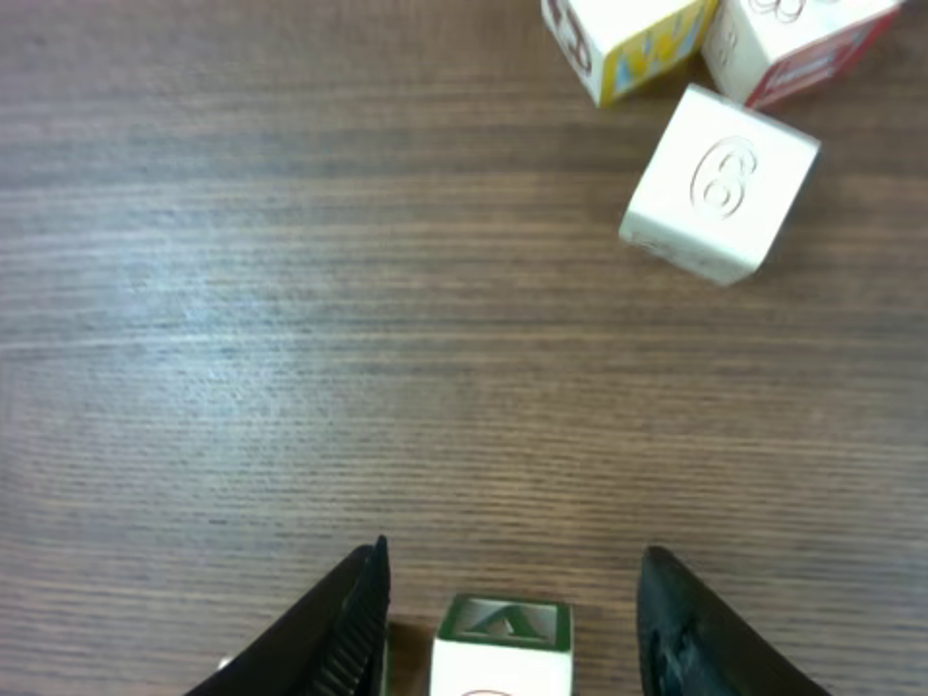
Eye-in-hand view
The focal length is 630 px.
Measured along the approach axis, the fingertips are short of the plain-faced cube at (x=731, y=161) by 6.4 cm.
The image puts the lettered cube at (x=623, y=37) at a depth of 13.7 cm.
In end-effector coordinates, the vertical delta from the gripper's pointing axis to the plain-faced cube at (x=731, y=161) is 5.2 cm up.
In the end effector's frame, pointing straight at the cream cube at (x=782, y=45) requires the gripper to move up.
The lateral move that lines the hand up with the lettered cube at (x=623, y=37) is 2.4 cm to the right.
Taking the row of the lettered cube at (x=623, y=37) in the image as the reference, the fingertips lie below it.
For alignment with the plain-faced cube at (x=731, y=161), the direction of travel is right.
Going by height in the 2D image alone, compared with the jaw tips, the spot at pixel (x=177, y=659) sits lower.
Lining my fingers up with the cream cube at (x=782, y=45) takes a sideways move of 5.7 cm to the right.
